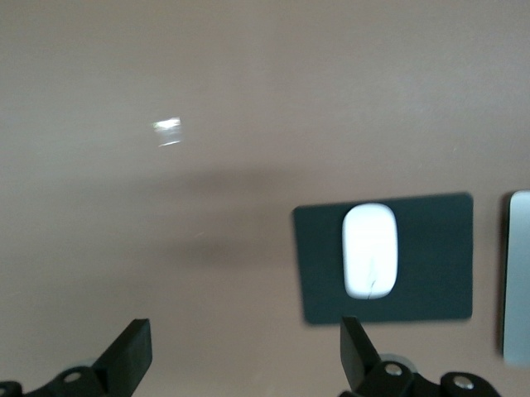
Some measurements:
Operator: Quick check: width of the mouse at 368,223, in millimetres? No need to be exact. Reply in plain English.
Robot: About 63 millimetres.
